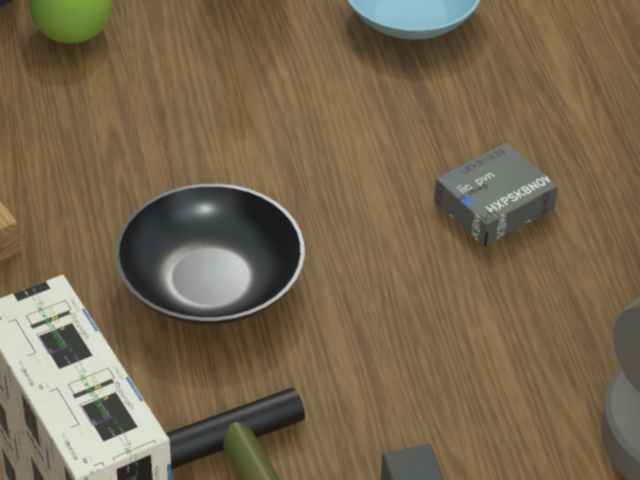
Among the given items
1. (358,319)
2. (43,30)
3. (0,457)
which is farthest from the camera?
(43,30)

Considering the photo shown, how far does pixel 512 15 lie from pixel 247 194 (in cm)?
37.2

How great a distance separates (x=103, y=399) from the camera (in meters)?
1.147

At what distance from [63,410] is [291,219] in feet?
1.304

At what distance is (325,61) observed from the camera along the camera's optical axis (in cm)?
168.5

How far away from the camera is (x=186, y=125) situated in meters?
1.621

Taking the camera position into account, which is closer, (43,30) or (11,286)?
(11,286)

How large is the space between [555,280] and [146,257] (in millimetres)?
335

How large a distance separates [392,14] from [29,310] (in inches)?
25.37

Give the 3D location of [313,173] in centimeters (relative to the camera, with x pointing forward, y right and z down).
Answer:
(158.2, -0.6, -5.7)

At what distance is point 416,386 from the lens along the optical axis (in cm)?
142.0

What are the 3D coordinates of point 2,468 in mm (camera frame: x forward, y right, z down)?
(1322, -229, 165)

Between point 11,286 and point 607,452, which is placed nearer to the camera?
point 607,452

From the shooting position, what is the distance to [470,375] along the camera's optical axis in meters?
1.428

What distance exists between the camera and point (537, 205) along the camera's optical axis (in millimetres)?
1537

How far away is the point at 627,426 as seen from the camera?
1.352 meters

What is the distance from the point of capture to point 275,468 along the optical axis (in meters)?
1.362

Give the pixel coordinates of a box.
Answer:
(495,194)
